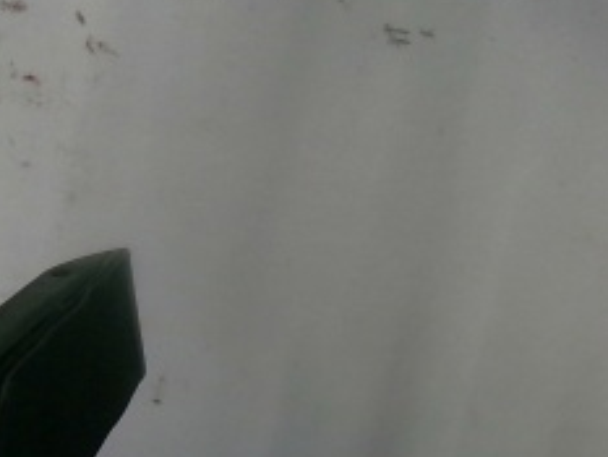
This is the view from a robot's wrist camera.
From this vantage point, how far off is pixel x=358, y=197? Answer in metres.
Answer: 0.187
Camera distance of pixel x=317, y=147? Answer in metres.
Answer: 0.187
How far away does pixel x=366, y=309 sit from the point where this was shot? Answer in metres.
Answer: 0.188
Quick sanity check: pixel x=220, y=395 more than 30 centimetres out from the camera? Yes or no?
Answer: No
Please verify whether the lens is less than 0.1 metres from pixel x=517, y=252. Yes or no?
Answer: No
